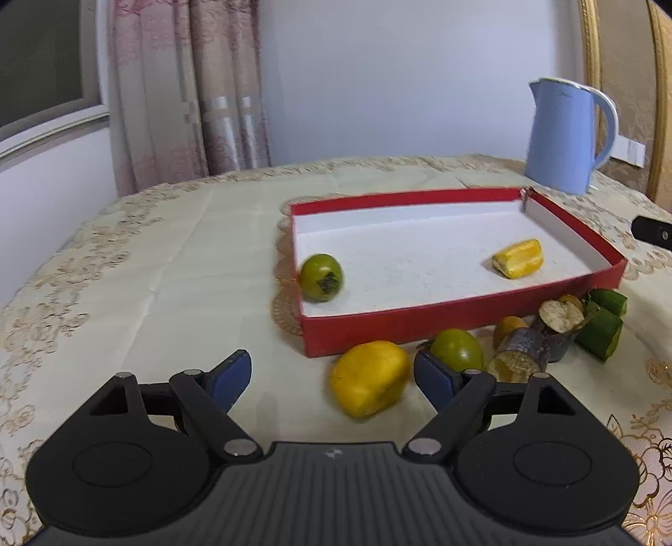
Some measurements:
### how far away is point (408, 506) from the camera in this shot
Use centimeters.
4.3

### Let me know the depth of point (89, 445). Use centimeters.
4.8

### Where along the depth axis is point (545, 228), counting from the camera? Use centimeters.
32.9

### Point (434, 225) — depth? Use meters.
0.342

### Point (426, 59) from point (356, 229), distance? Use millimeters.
1017

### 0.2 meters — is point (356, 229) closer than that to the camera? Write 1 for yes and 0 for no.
0

